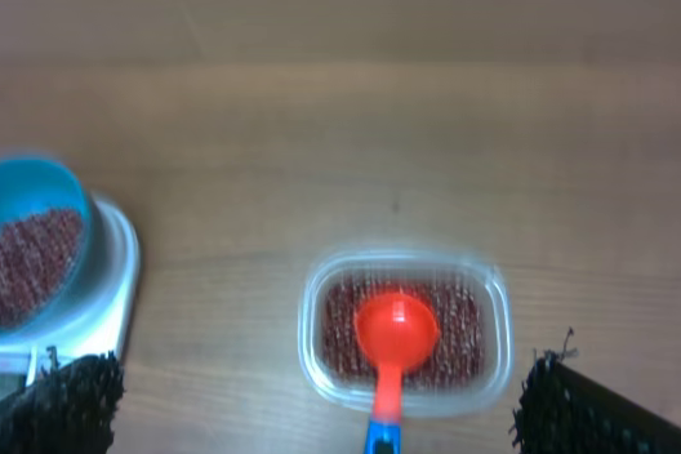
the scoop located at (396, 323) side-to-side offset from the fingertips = 58 mm right
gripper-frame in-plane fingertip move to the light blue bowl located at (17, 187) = 299 mm left, then 62 mm down
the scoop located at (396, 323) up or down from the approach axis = down
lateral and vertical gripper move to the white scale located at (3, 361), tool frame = 306 mm left, then 208 mm down
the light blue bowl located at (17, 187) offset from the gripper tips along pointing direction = 304 mm
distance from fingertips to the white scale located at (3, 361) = 435 mm
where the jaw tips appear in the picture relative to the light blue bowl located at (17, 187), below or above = below
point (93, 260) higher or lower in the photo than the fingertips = higher
